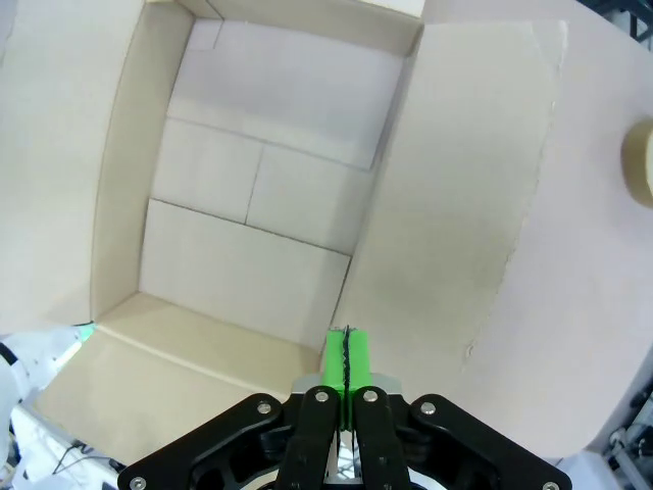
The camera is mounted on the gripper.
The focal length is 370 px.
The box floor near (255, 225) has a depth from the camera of 15.8in.
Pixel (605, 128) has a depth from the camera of 13.0in.
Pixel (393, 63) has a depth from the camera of 13.6in.
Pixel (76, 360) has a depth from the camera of 11.7in.
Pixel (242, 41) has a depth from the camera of 13.8in.
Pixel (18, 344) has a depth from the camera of 19.4in.
